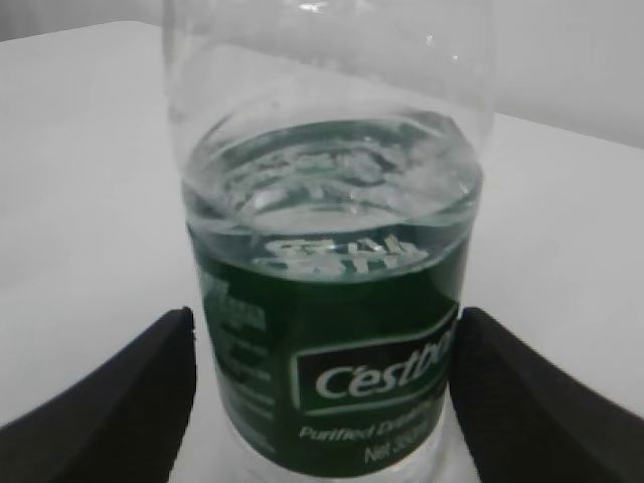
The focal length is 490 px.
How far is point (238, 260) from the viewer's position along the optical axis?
8.7cm

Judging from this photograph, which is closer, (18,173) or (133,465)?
(133,465)

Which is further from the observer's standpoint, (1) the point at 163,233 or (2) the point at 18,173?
(2) the point at 18,173

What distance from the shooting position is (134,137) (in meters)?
0.356

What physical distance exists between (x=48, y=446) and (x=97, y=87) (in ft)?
1.514

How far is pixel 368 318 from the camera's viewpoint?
3.37 inches

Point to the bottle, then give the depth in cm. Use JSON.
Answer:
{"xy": [327, 303], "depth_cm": 8.4}

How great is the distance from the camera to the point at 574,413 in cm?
7.5

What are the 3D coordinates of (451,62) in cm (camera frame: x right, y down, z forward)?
(9.8, -12.4, 38.4)

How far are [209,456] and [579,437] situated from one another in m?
0.107

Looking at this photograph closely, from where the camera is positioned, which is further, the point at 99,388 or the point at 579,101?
the point at 579,101

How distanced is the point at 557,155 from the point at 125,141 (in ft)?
0.936

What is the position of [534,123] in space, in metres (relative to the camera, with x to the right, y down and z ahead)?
(0.144, -0.068, 0.341)

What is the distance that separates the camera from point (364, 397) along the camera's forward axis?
9.6 centimetres

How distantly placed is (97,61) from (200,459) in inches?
20.47

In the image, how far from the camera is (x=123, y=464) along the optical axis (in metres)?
0.079

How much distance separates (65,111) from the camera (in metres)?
0.410

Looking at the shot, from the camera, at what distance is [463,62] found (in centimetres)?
37.9
